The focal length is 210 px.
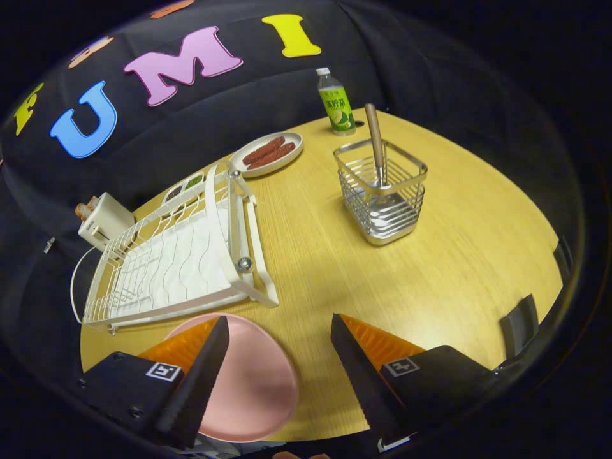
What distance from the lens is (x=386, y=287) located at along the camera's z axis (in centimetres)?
20.5

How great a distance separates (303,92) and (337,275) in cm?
72.7

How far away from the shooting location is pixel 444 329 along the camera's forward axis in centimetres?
14.9

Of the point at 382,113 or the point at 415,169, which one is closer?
the point at 415,169

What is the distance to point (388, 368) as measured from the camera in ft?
0.215

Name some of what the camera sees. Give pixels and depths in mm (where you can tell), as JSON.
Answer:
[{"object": "wooden-handled spoon", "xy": [375, 143], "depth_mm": 225}, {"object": "metal wire basket", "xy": [382, 190]}, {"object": "white wire dish rack", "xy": [173, 261]}, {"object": "pale wooden table", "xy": [442, 268], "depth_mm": 196}]

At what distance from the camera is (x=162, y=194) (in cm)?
59.4

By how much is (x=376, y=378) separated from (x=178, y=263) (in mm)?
367

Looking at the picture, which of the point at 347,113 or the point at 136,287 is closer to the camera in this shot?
the point at 136,287

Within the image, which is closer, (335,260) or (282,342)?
(282,342)

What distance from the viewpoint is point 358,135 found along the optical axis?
460 mm

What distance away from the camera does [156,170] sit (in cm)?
58.1

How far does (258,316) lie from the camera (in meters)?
0.224

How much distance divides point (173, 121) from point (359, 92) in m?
0.736

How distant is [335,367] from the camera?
0.523 ft

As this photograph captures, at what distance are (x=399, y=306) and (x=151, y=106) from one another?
83.9 centimetres

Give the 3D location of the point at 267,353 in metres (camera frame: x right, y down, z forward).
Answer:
(-0.036, 0.147, 0.177)

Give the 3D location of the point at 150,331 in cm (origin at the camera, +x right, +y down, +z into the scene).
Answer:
(-26.4, 20.4, 24.3)
